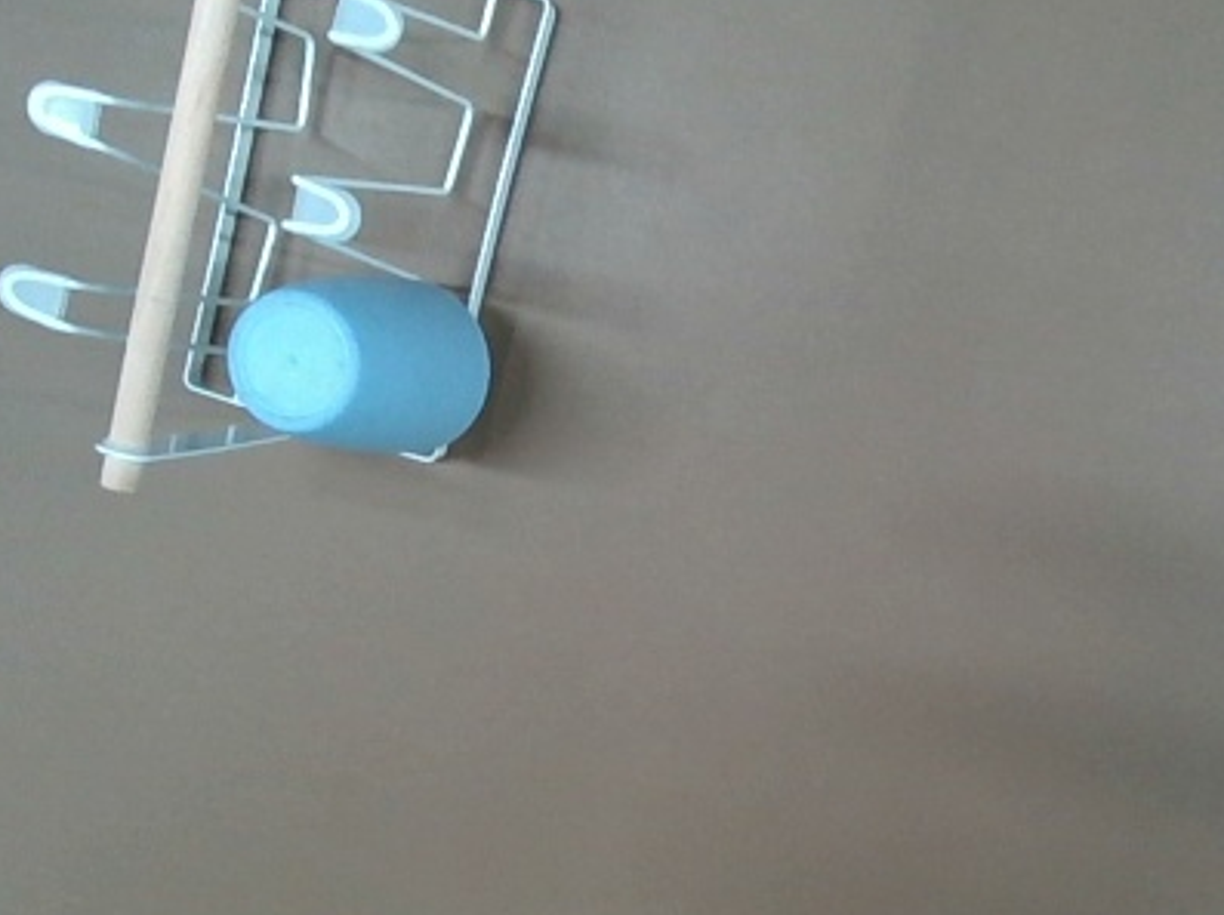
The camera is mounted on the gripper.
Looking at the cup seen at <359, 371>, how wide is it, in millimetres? About 66 millimetres across.
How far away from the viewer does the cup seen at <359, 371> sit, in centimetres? Roughly 44 centimetres.
